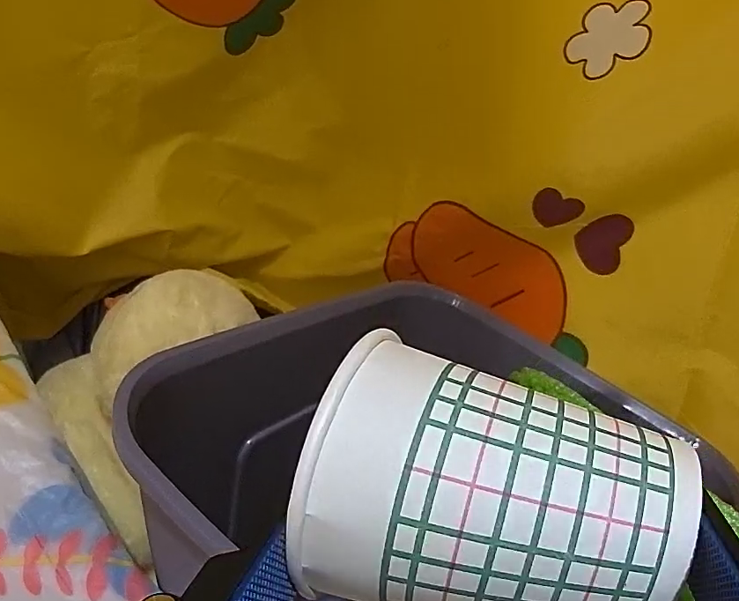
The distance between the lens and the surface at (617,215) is 14 inches.
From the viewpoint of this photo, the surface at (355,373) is 4 inches away.
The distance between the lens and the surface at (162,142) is 16 inches.
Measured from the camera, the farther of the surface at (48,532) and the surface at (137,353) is the surface at (137,353).
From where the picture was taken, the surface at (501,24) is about 14 inches away.
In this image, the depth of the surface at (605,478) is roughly 4 inches.
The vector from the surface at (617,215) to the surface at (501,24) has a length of 7 inches.
